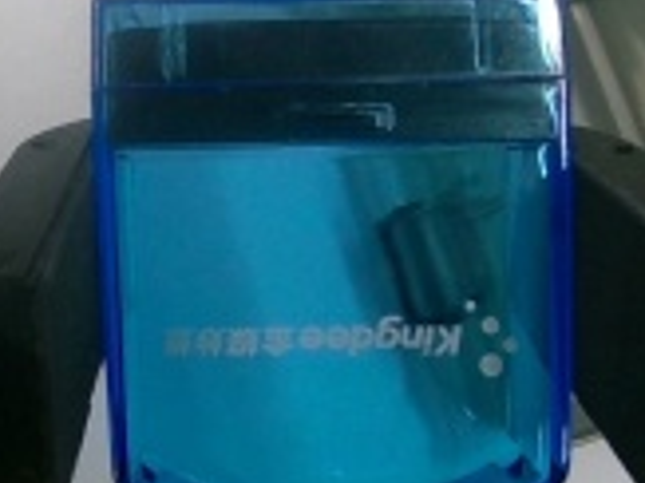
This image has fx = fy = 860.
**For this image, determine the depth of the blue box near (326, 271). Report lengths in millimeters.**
82 millimeters

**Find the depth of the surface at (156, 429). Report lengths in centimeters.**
8.2 centimeters

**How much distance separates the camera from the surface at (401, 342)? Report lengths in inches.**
3.3 inches

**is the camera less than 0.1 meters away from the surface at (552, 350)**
yep

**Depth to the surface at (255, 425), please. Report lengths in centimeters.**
8.2 centimeters

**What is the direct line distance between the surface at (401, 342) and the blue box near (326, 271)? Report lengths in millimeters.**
10 millimeters

